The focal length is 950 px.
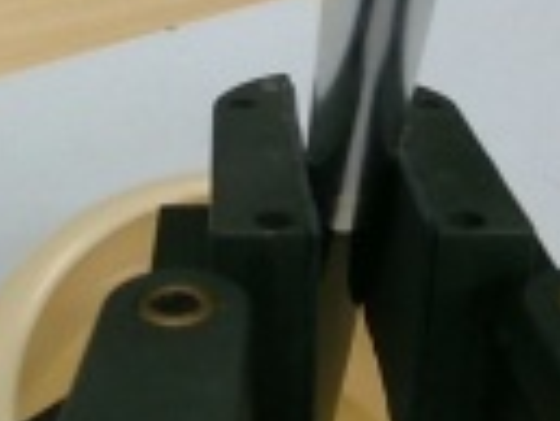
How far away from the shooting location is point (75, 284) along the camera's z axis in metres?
0.16

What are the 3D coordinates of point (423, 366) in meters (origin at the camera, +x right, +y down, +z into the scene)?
(0.012, 0.013, 0.083)

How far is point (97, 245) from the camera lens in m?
0.16

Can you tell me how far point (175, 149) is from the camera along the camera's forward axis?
300 mm

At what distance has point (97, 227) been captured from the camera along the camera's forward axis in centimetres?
16.1

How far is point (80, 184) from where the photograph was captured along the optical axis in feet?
0.94

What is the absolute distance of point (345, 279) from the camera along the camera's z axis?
99 millimetres

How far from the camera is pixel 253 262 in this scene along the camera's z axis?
7.9 centimetres

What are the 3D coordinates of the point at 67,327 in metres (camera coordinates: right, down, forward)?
(-0.035, 0.019, 0.159)

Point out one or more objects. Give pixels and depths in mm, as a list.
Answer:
- cup (58,288): 155 mm

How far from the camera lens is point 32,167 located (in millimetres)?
287

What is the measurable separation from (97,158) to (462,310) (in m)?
0.23
